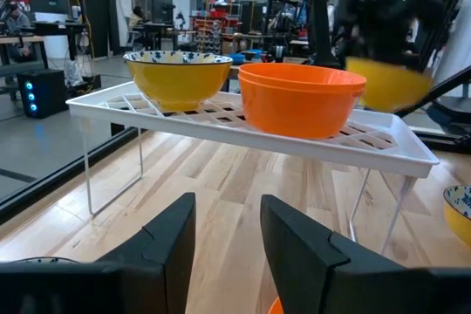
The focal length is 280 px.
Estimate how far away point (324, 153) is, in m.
0.232
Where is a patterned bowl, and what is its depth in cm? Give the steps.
Pixel: (180, 77)
Opposite edges: (133, 79), (222, 82)
Span in pixels = sqrt((222 - 133)^2 + (82 - 79)^2) = 89 px
Real span: about 9.5 cm
Depth = focal length * real span / span in pixels = 280 * 9.5 / 89 = 29.9 cm
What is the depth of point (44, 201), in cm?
39.8
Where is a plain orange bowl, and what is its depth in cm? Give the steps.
Pixel: (291, 112)
Opposite edges: (243, 102), (348, 115)
Span in pixels = sqrt((348 - 243)^2 + (115 - 102)^2) = 106 px
Real span: about 9.7 cm
Depth = focal length * real span / span in pixels = 280 * 9.7 / 106 = 25.6 cm
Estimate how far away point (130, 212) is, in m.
0.388
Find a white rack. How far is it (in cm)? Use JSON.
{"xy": [375, 152], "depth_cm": 21.9}
